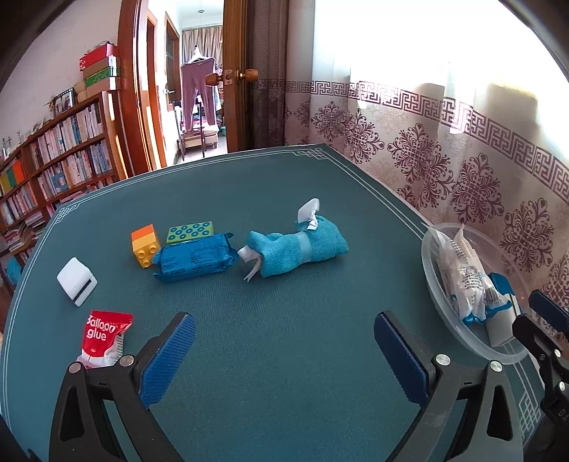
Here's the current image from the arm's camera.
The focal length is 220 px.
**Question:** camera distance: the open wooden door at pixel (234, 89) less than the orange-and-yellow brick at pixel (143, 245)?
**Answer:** no

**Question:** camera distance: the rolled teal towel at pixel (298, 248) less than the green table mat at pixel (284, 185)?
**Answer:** yes

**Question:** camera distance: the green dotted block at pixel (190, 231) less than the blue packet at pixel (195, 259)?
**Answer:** no

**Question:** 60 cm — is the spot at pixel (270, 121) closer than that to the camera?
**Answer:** no

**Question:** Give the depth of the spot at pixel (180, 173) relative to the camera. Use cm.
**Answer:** The spot at pixel (180, 173) sits about 41.2 cm away.

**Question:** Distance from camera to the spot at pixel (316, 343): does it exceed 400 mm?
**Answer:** no

